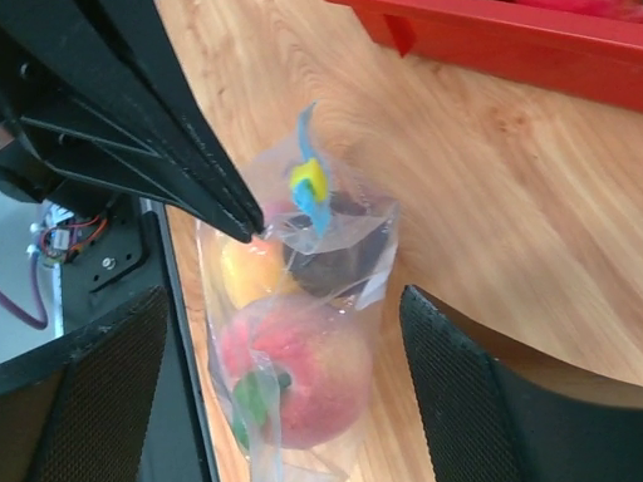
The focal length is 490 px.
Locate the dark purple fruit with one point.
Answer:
(340,259)

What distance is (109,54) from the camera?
0.121 metres

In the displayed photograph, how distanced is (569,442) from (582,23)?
239mm

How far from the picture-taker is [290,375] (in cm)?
18.8

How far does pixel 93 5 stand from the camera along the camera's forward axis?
0.392ft

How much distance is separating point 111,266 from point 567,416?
42.4 cm

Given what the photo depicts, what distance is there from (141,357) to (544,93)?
0.303 metres

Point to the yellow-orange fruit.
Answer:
[249,267]

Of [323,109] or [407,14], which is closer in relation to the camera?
[407,14]

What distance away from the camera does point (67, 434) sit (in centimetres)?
8.2

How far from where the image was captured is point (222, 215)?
0.149 m

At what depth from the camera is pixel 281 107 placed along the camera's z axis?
421 mm

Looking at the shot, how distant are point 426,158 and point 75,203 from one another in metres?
0.310

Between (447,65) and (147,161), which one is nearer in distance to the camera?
(147,161)

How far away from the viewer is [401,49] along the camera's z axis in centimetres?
36.1

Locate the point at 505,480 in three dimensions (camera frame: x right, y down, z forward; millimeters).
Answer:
(31, 40, 84)

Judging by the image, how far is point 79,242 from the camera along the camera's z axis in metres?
0.457

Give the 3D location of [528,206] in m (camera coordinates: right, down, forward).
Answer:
(0.123, -0.021, 0.300)

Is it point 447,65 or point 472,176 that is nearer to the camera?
point 472,176
